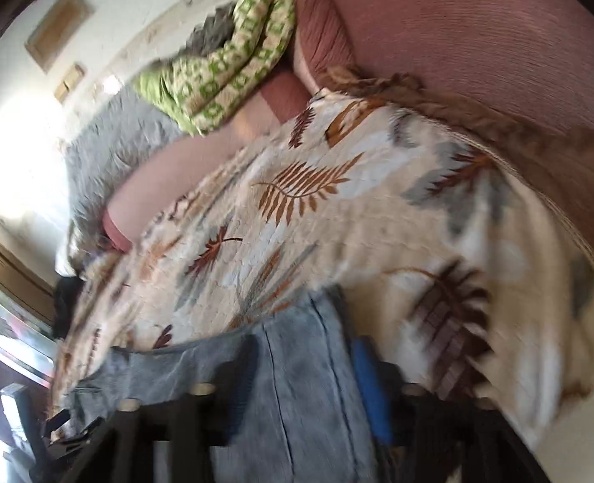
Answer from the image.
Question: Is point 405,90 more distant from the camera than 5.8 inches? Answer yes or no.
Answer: yes

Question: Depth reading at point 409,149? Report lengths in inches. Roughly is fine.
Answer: 11 inches

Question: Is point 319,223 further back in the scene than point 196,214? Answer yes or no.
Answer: no

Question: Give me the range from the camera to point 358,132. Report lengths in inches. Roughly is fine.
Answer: 15 inches

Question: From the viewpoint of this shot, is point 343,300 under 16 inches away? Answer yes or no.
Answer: yes

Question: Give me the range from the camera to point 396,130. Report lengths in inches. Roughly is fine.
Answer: 13 inches

